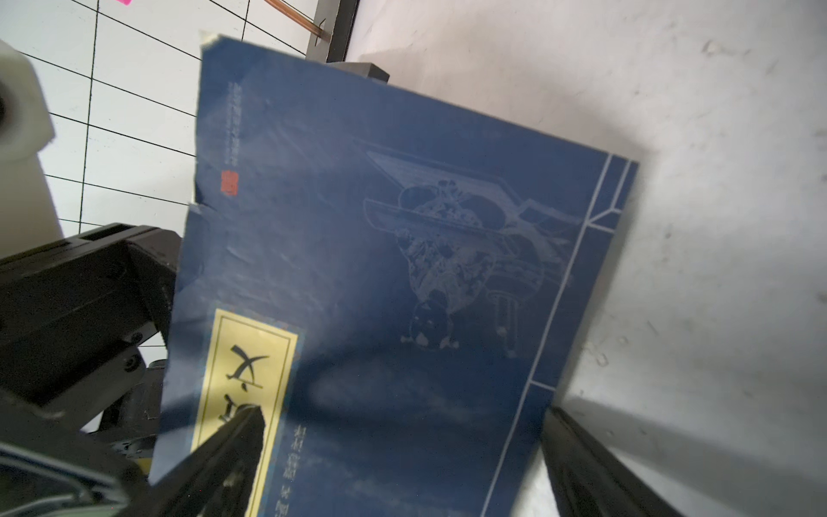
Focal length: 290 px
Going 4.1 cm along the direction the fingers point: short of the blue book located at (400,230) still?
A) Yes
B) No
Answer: B
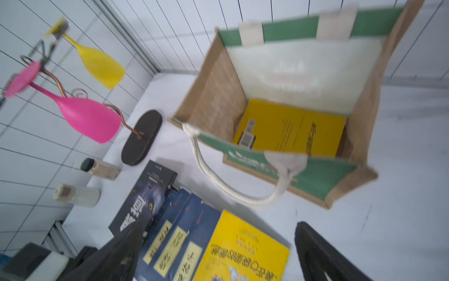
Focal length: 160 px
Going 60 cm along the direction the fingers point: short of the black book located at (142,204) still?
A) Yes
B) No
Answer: B
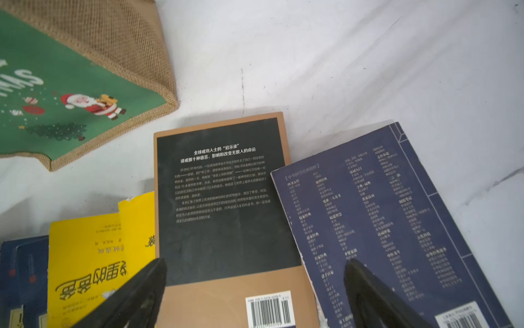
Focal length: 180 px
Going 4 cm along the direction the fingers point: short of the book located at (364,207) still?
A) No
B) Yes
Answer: B
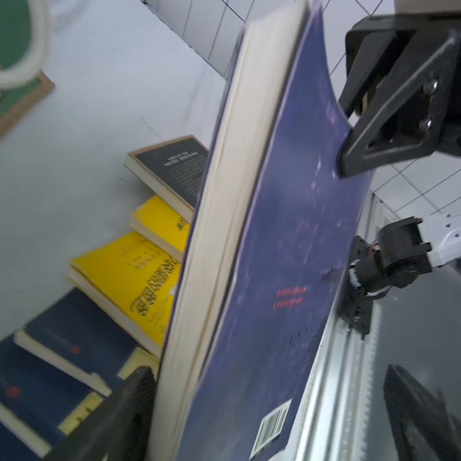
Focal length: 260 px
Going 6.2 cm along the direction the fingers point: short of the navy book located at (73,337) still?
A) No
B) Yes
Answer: B
